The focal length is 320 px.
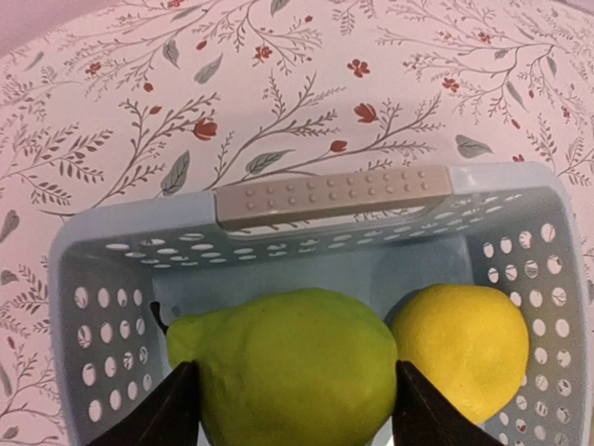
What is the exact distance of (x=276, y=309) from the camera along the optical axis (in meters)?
0.087

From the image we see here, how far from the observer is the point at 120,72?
0.205 m

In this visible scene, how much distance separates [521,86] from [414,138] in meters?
0.139

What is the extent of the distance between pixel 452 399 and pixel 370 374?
0.064 meters

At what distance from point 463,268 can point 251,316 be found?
14.6 cm

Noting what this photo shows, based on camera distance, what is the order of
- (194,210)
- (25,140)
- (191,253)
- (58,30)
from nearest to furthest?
(194,210)
(191,253)
(25,140)
(58,30)

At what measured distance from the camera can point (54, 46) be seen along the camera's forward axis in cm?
21.5

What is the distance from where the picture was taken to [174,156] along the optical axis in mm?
189

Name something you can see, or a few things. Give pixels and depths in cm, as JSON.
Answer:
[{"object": "yellow lemon", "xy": [459, 348], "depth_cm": 11.1}, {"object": "green pear", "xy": [289, 363], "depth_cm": 7.5}]

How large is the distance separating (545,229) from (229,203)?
0.134 meters

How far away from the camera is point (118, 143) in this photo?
191 millimetres

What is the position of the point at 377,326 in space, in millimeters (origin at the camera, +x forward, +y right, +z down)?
(89, 25, 32)

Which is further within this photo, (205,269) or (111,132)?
(111,132)

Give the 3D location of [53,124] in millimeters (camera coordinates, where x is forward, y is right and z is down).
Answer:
(194, -192, -75)

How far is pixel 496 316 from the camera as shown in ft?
0.379

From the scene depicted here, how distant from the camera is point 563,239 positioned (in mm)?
102

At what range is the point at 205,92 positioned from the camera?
201mm

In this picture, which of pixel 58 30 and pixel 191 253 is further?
pixel 58 30
